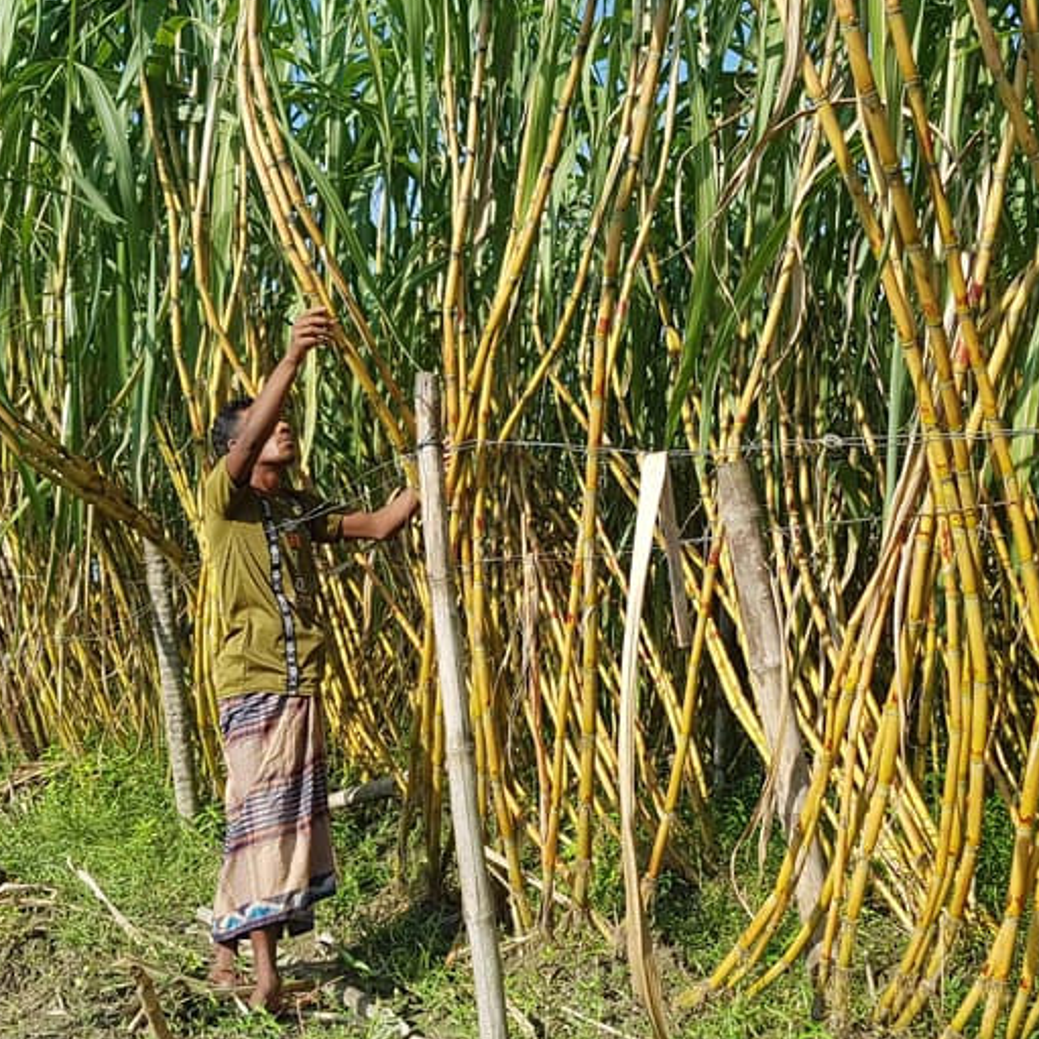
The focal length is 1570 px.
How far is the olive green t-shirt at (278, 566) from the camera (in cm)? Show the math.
Edges: (225, 459), (216, 697)
True size ≈ 37.8 cm
Size in pixels = √((225 - 216)² + (697 - 459)²) = 238 px
Depth = focal length × true size / size in pixels = 1570 × 37.8 / 238 = 249.4 cm
